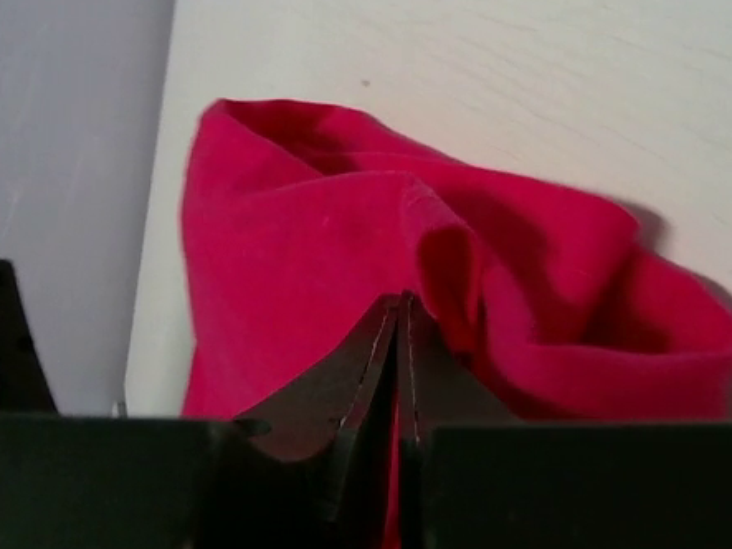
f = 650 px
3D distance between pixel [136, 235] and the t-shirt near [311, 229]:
66.4 cm.
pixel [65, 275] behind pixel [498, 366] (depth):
67.9 cm.
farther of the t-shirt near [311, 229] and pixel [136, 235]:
Pixel [136, 235].
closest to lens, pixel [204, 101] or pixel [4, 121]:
Pixel [204, 101].
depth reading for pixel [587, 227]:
12.6 cm.
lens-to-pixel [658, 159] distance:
12.0 cm.
